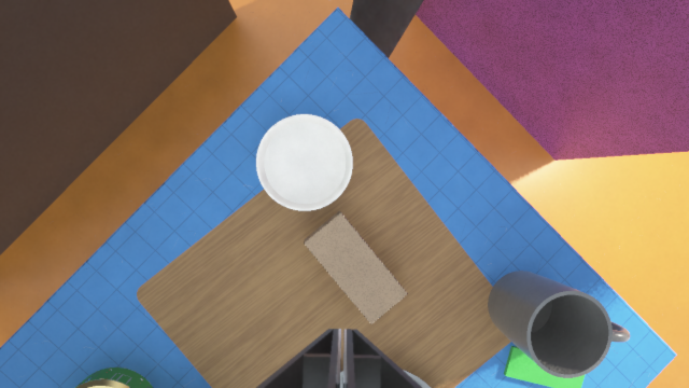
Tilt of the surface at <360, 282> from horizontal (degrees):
0°
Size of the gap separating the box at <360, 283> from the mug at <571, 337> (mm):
89 mm
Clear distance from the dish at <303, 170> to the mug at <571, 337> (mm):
184 mm
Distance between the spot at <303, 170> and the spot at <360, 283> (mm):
123 mm
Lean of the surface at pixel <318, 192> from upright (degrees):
90°
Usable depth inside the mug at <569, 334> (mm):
87 mm
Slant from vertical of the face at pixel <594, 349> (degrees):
0°
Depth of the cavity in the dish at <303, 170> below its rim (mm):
17 mm
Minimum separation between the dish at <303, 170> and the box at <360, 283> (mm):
12 mm
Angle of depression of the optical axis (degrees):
86°
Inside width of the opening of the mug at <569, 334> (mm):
68 mm
